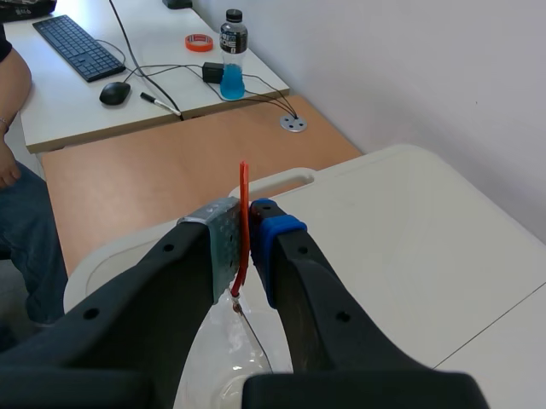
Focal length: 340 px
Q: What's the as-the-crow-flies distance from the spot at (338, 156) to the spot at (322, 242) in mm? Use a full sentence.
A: The spot at (322, 242) lies at a distance from the spot at (338, 156) of about 481mm.
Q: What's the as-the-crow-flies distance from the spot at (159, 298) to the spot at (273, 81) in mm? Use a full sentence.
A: The spot at (273, 81) lies at a distance from the spot at (159, 298) of about 1016mm.
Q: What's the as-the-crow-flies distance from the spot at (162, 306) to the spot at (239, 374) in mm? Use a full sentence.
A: The spot at (239, 374) lies at a distance from the spot at (162, 306) of about 255mm.
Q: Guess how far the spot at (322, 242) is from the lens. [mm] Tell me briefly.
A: The spot at (322, 242) appears at a camera distance of 403mm.
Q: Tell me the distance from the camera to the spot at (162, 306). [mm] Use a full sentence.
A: The z-distance from the camera to the spot at (162, 306) is 79mm.
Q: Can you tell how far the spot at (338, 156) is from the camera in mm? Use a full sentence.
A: Seen from the camera, the spot at (338, 156) lies at a depth of 844mm.
